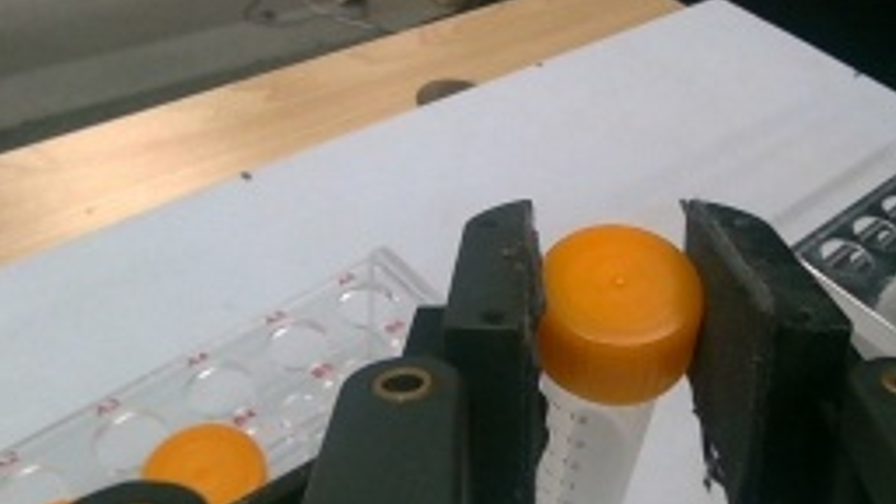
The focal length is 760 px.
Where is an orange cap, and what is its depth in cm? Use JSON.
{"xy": [621, 316], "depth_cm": 9.2}
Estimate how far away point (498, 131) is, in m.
0.423
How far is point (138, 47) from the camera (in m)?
1.656
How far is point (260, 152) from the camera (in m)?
0.414
